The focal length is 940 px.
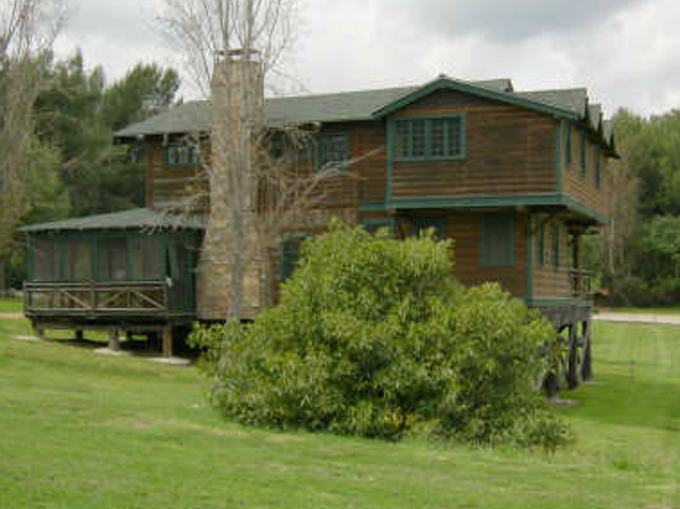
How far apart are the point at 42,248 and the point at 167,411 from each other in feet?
47.2

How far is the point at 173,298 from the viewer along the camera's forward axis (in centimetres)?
2525

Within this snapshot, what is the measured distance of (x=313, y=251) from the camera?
15.3 m

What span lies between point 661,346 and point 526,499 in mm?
31712

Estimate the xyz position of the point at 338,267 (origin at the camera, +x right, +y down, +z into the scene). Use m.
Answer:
(-0.03, 0.20, 14.43)

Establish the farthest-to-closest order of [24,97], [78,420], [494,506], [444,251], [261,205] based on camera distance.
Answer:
[261,205]
[24,97]
[444,251]
[78,420]
[494,506]

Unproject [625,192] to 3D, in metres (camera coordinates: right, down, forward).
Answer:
(18.27, -3.97, 60.06)

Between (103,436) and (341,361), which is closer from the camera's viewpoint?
(103,436)

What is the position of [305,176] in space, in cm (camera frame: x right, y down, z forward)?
(-93, -213, 2559)

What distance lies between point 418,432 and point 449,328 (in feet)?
5.61

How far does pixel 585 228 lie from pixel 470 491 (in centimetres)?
2285

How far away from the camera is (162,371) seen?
2208 centimetres

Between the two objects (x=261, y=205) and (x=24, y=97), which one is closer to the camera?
(x=24, y=97)

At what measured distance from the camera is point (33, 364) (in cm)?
2010

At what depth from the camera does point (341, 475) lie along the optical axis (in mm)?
9283

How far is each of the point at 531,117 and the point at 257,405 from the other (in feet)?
38.4

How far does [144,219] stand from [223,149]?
692cm

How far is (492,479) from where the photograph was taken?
9335 mm

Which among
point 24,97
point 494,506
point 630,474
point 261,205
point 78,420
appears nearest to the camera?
point 494,506

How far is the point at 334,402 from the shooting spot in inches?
519

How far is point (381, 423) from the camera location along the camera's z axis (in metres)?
12.9

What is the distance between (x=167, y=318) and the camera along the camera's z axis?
2480 centimetres

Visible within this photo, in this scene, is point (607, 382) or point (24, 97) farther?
point (607, 382)
